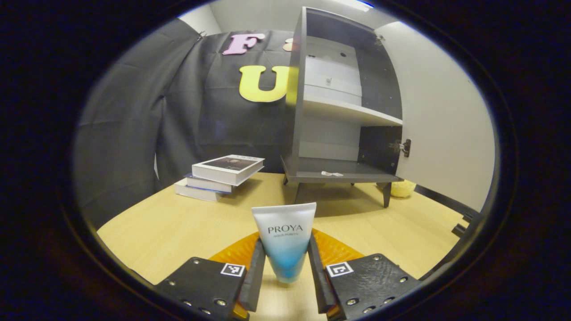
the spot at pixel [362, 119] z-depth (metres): 0.412
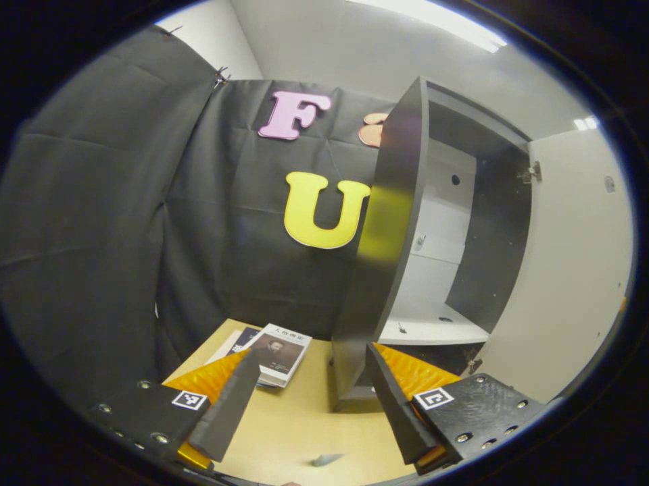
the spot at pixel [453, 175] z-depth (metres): 0.642
